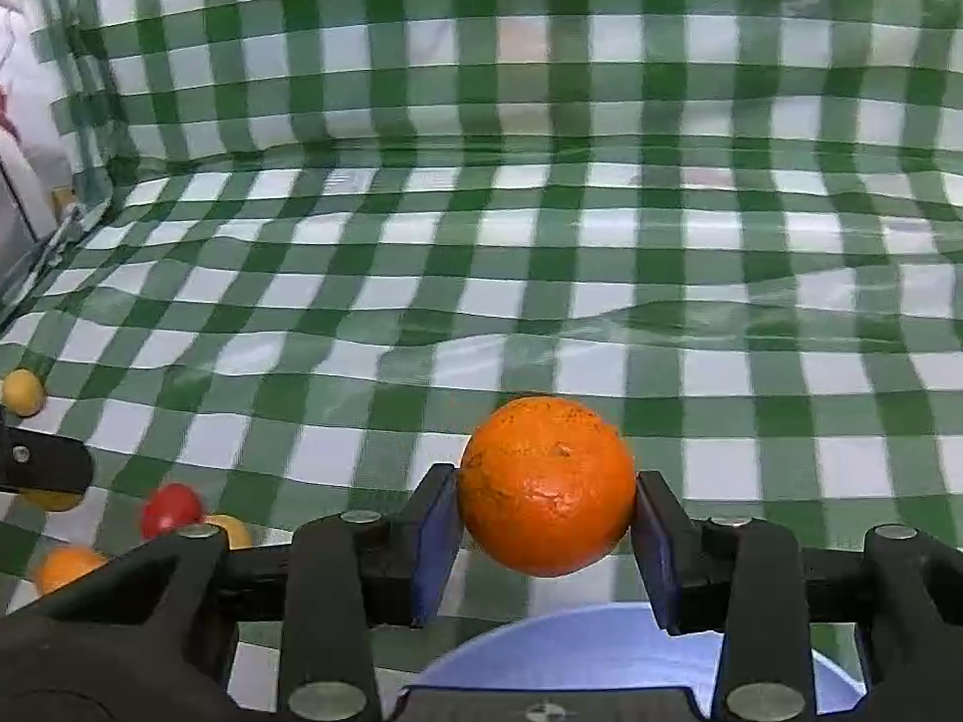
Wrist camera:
Input: narrower than 0.71 in, the orange located at (546, 472)?
Output: No
Input: Pick the farther one: the green-and-white checked cloth located at (834, 64) or the light blue plate located at (596, 647).
Output: The green-and-white checked cloth
Input: What's the distance to the orange located at (546, 472) from the camera position?
Output: 5.3 in
Input: Which is closer: the yellow fruit located at (20, 391), the red tomato located at (175, 504)?
Output: The red tomato
